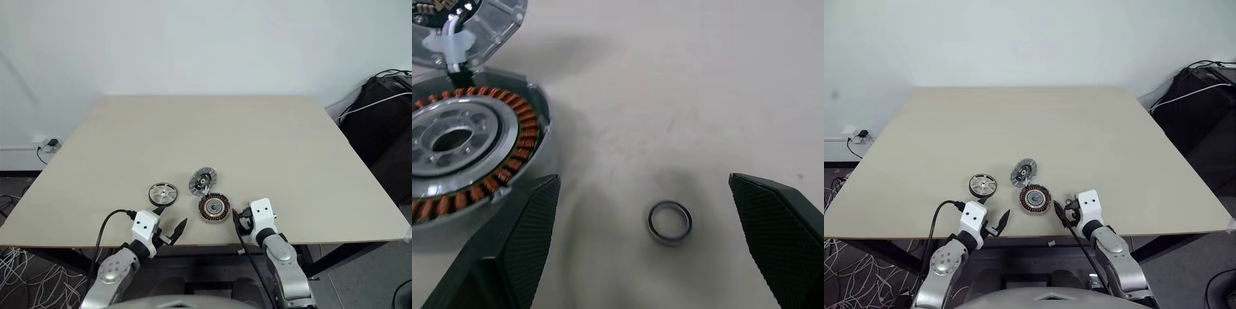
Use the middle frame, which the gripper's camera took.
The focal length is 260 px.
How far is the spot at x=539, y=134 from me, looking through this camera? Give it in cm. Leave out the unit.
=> 12.2
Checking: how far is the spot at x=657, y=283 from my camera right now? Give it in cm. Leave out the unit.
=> 10.2
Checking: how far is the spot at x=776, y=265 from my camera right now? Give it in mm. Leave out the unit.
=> 72
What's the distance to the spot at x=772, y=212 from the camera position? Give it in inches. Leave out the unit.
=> 2.9
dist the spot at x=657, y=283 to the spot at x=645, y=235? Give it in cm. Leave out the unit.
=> 2.0
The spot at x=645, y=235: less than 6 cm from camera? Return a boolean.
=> False
